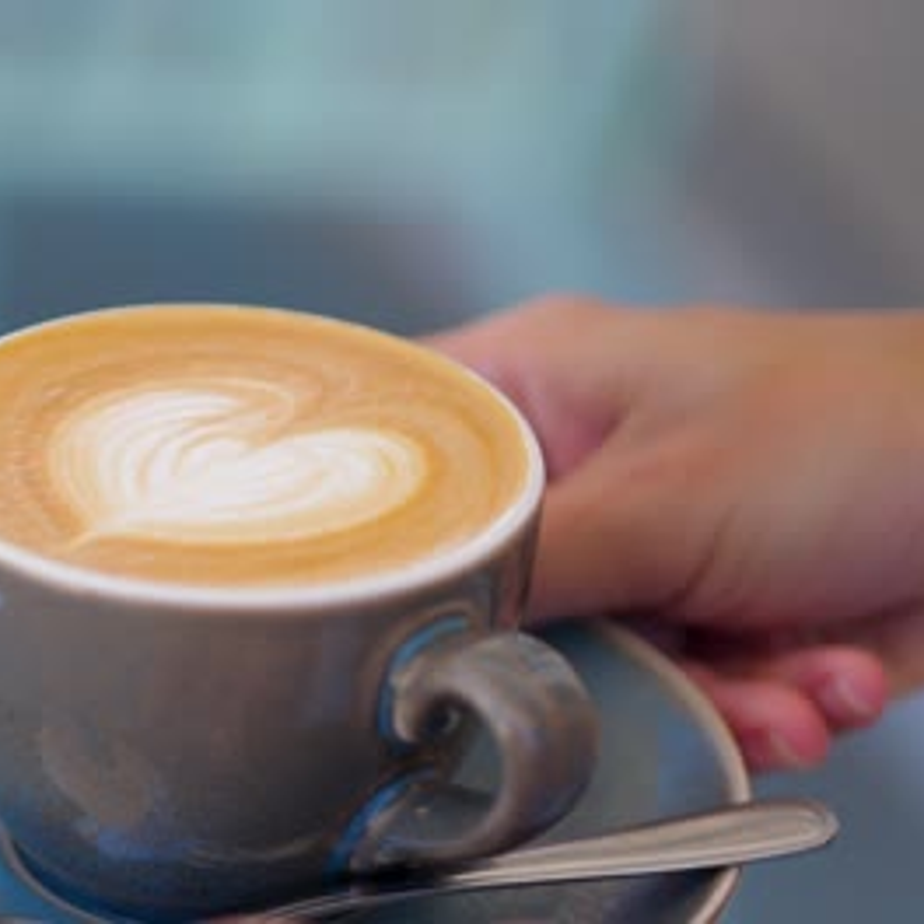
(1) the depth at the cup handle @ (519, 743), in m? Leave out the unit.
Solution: 0.421
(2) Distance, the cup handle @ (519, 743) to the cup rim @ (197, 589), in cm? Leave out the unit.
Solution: 5.1
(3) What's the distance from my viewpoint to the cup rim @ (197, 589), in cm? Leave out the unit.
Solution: 43.0
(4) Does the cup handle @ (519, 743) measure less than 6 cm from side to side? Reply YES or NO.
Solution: YES
